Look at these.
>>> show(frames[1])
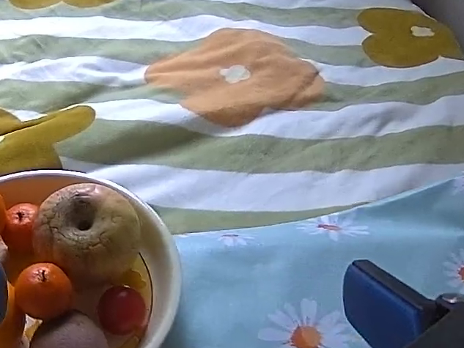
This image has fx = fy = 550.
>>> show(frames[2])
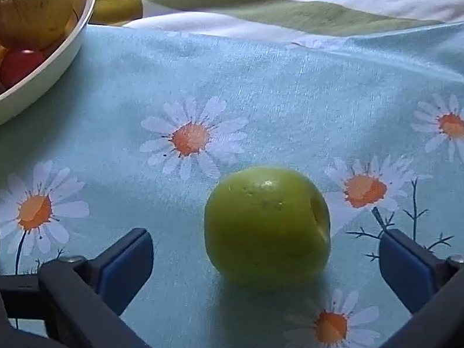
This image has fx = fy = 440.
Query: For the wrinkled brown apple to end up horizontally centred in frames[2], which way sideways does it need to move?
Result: right
